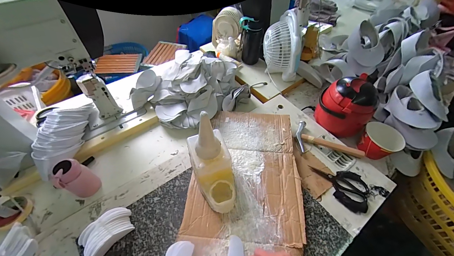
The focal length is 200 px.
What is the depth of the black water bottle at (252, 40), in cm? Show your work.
Opposite edges: (250, 17), (252, 65)
Actual span ≈ 23.8 cm
Apparent span = √((252 − 250)² + (65 − 17)²) = 48 px
Depth = focal length × actual span / apparent span = 200 × 23.8 / 48 = 99.2 cm
